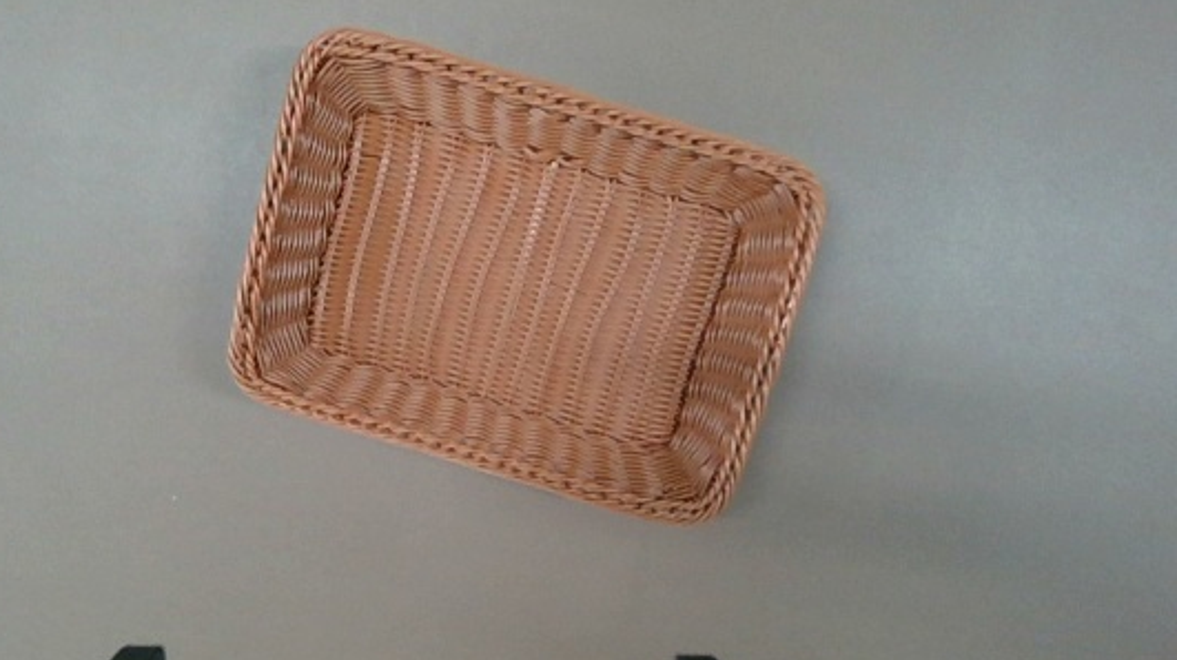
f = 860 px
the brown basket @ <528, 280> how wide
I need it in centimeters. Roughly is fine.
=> Around 25 centimeters across.
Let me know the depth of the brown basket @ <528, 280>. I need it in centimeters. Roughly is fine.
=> 61 centimeters, roughly.
